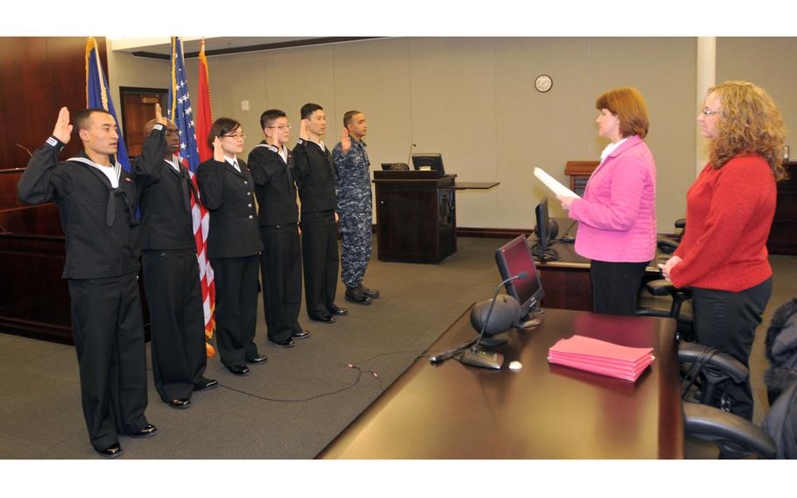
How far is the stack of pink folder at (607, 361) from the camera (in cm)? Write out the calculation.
Opposite edges: (550, 347), (649, 365)
Physical span: about 30.5 cm
Span in the image = sqrt((649 - 550)^2 + (365 - 347)^2) = 101 px
Focal length: about 630 px
Distance = focal length * physical span / span in the image = 630 * 30.5 / 101 = 190.2 cm
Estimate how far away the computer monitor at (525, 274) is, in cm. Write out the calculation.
Opposite edges: (508, 242), (537, 325)
Physical span: about 33.3 cm
Span in the image = sqrt((537 - 508)^2 + (325 - 242)^2) = 88 px
Distance = focal length * physical span / span in the image = 630 * 33.3 / 88 = 238.4 cm
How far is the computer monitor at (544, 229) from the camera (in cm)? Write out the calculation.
Opposite edges: (546, 198), (546, 261)
Physical span: about 36.9 cm
Span in the image = 261 - 198 = 63 px
Distance = focal length * physical span / span in the image = 630 * 36.9 / 63 = 369.0 cm
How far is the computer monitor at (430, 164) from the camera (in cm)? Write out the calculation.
Opposite edges: (412, 164), (443, 164)
Physical span: about 36.6 cm
Span in the image = 443 - 412 = 31 px
Distance = focal length * physical span / span in the image = 630 * 36.6 / 31 = 743.8 cm
